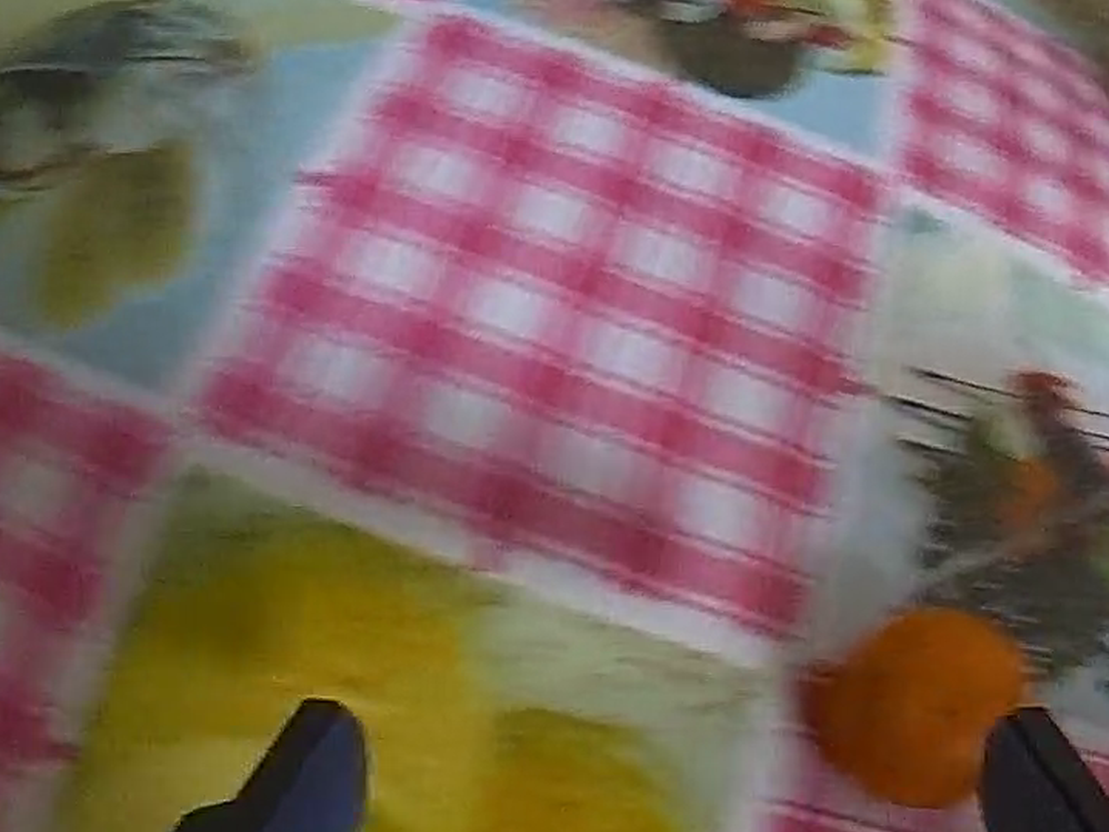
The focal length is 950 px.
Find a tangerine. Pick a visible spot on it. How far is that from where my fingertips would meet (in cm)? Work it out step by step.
Where the fingertips would meet: pixel (663, 697), depth ≈ 13.1 cm
Tangerine: pixel (916, 703), depth ≈ 15.1 cm
Forward = object depth - fingertip depth = 15.1 - 13.1 = 2.0 cm
Right of the fingertips ≈ 4.3 cm
Down from the fingertips ≈ 0.8 cm
Total distance = √(forward² + right² + down²) = √(2.0² + 4.3² + 0.8²) = 4.8 cm
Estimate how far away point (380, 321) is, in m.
0.18
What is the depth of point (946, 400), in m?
0.21
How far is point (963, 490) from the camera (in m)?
0.20
